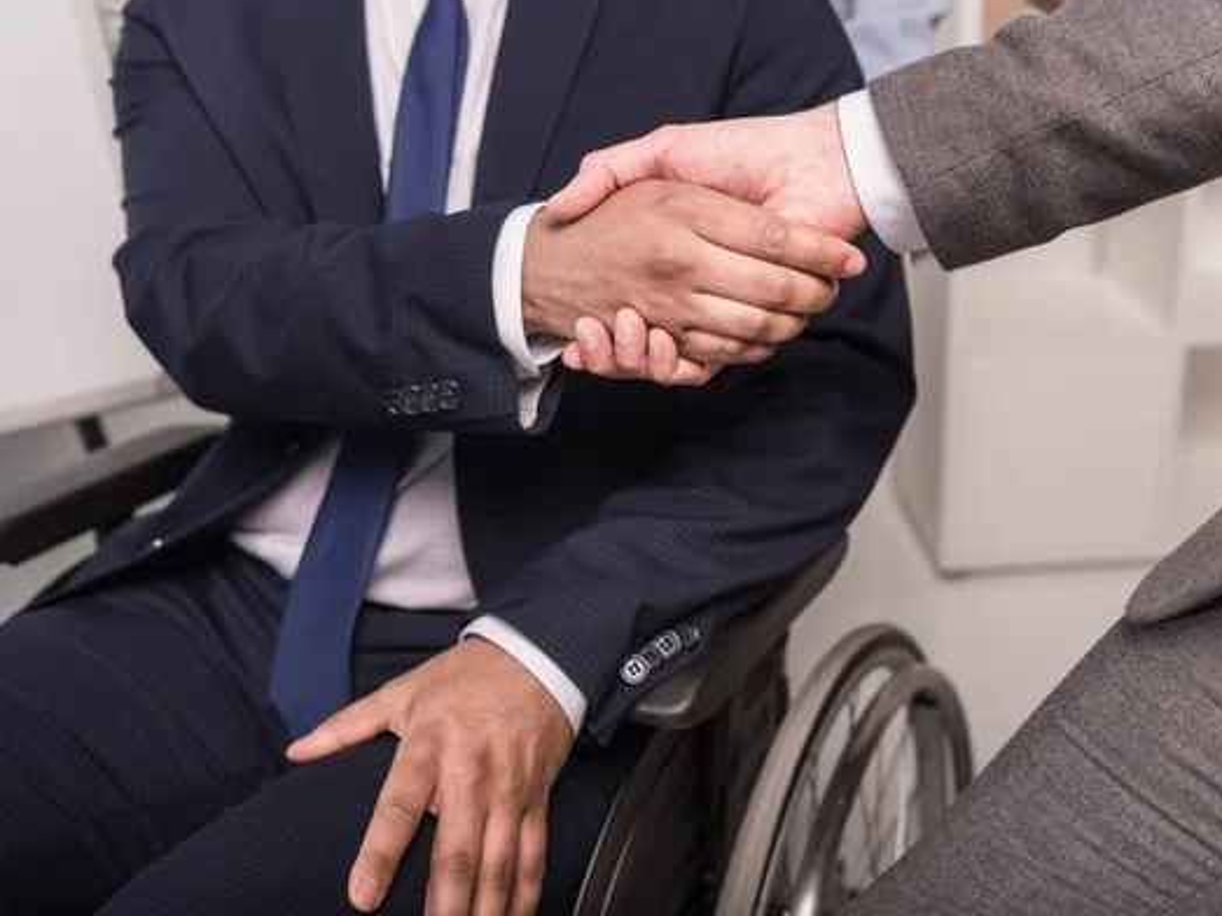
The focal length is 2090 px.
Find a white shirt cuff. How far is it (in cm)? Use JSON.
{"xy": [512, 318], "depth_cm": 111.3}
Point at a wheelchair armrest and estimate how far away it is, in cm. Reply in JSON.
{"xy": [734, 653], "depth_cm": 112.8}
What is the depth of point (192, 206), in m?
1.272
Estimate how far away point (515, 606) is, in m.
1.138
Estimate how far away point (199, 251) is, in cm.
122.5
